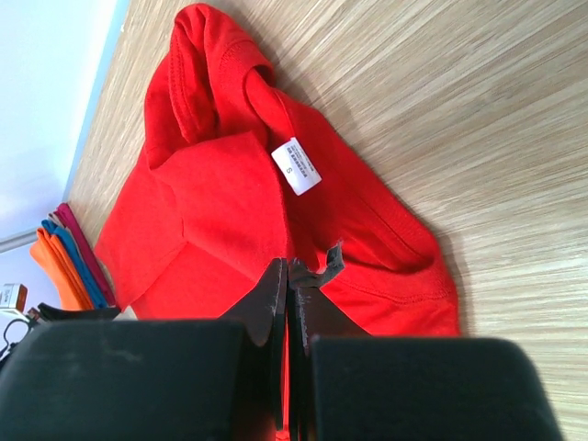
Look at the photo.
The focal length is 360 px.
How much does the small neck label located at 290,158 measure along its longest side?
0.025 m.
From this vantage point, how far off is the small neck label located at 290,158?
0.179 m.
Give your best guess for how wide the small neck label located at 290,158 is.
0.014 m.
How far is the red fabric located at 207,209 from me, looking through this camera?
0.286 m.
